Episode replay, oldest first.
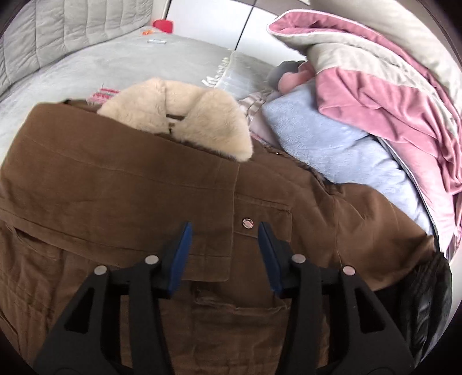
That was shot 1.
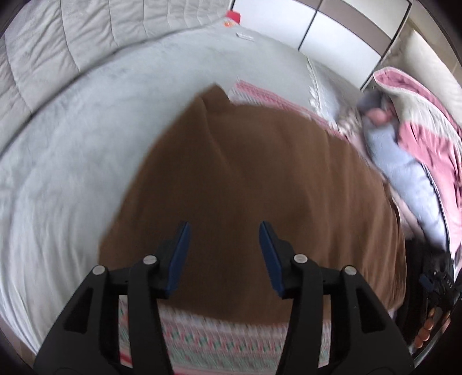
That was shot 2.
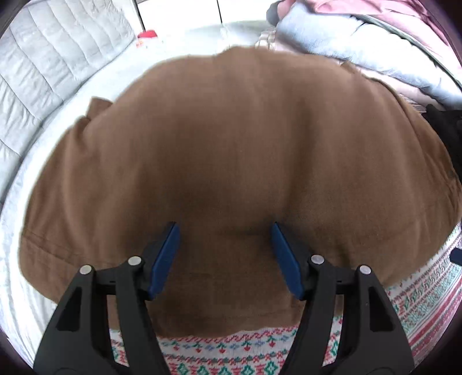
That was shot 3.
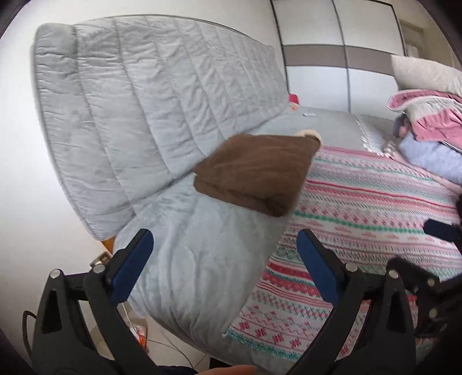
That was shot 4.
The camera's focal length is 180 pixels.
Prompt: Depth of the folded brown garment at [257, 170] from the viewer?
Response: 45.3 cm

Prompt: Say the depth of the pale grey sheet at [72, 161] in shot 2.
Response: 20.5 cm

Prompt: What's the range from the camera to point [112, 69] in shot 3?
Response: 58.3 cm

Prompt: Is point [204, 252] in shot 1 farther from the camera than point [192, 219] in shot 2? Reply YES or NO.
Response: NO

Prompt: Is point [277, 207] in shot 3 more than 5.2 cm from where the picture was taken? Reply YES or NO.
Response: YES

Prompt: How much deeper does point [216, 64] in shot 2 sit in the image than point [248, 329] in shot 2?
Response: 28.9 cm

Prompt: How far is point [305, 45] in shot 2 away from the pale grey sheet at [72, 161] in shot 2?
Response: 208.8 cm

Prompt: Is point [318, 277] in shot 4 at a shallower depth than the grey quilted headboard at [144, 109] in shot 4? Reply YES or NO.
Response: YES

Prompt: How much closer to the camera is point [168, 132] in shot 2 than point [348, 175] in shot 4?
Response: 21.6 cm

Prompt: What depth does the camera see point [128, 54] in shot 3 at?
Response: 73.1 cm

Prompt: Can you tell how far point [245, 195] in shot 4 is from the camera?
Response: 43.3 cm

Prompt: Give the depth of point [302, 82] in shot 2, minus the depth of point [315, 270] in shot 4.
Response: 48.5 cm

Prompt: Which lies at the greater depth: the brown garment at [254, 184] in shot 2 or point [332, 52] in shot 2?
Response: point [332, 52] in shot 2

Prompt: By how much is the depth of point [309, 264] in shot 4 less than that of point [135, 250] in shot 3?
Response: 3.0 cm

